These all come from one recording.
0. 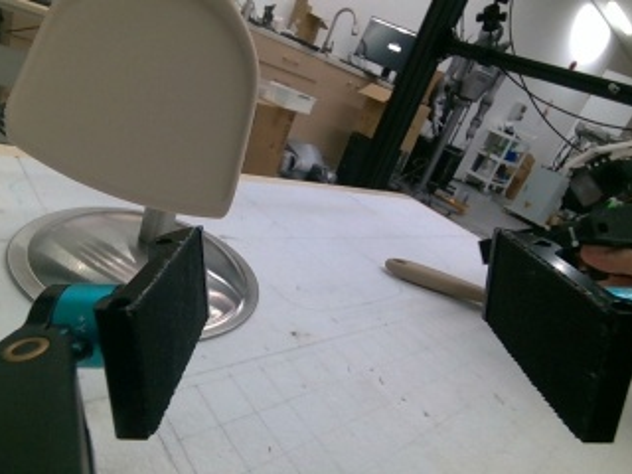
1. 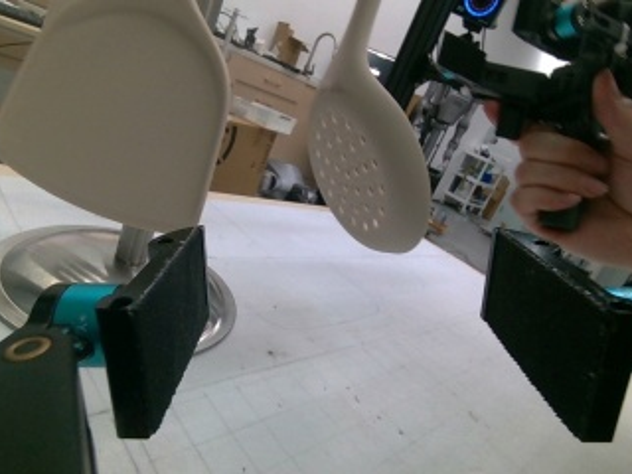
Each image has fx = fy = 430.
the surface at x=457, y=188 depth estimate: 5.147 m.
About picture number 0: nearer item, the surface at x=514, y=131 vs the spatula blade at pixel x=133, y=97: The spatula blade at pixel x=133, y=97.
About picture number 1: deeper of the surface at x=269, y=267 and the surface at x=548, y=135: The surface at x=269, y=267.
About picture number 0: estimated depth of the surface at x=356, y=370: 0.260 m.
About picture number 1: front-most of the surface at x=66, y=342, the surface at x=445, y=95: The surface at x=66, y=342.
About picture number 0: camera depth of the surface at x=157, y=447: 0.166 m.
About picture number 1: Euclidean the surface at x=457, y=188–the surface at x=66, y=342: 5.399 m.
